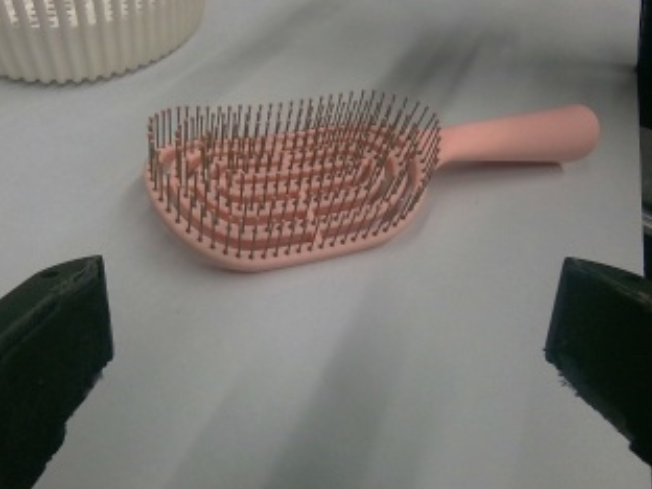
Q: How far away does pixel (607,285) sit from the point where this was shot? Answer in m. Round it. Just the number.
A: 0.07
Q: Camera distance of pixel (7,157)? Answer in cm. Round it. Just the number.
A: 18
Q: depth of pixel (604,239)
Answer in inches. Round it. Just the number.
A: 9
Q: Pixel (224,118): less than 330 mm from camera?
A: Yes.
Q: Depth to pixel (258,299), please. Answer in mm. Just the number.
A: 167
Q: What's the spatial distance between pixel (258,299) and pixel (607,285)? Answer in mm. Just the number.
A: 118
